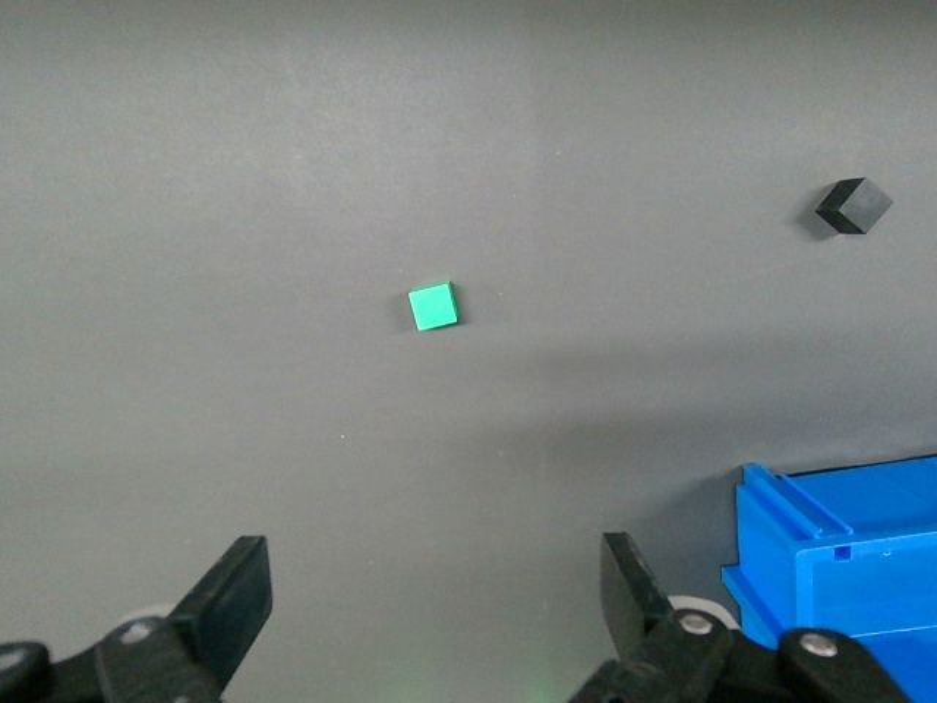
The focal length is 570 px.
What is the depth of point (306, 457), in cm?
57.4
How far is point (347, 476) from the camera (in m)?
0.578
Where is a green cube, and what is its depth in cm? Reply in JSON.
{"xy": [431, 300], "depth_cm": 51.3}
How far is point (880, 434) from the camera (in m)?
0.569
